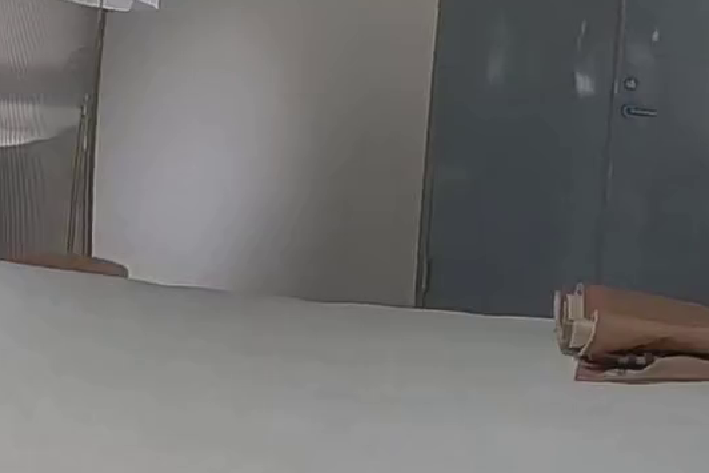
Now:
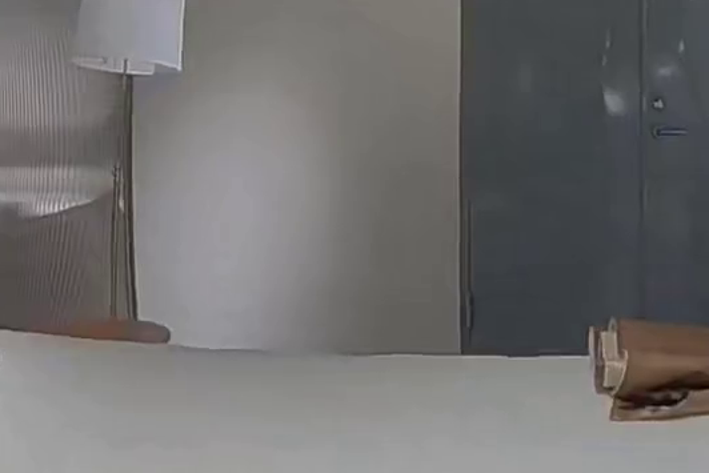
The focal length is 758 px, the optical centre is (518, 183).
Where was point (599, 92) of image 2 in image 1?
[570, 72]
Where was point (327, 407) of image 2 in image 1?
[289, 349]
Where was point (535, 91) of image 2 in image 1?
[508, 61]
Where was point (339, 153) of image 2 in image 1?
[307, 108]
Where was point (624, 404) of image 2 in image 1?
[589, 365]
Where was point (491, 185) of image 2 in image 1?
[457, 152]
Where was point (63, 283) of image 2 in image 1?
[20, 215]
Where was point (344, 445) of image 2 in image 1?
[307, 386]
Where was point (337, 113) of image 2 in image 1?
[309, 67]
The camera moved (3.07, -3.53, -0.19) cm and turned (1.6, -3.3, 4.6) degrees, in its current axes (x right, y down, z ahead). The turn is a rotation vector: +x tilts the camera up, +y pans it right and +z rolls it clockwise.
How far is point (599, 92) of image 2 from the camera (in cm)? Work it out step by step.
Same point in image 1: (570, 72)
Lens distortion: small
Corrected for the turn = (570, 72) rotated by (-1.6, 3.3, -4.6) degrees = (606, 87)
Shift in x = 606 - 599 = 7 px, too small to triangulate
Depth by eye ≈ 297.3 cm
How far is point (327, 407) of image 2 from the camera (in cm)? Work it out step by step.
Same point in image 1: (289, 349)
Lens distortion: too large to triangulate
Depth by eye ≈ 107.1 cm
